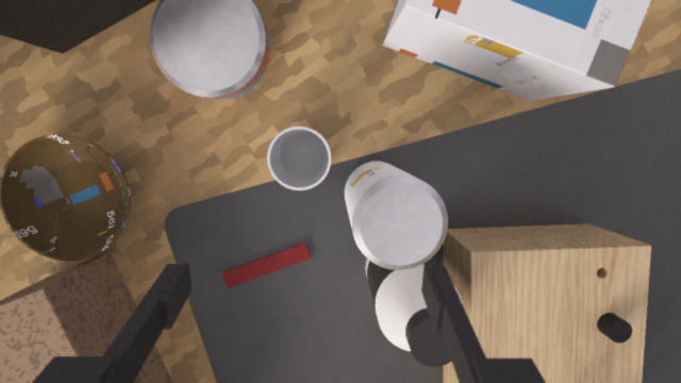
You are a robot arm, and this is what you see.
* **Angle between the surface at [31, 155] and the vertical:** 31 degrees
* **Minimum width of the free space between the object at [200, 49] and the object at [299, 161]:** 1.8 in
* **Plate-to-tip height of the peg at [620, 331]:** 0.5 in
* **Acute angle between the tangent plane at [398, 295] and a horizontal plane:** 60 degrees
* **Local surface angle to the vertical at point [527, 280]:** 90 degrees
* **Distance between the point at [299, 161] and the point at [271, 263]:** 3.6 in
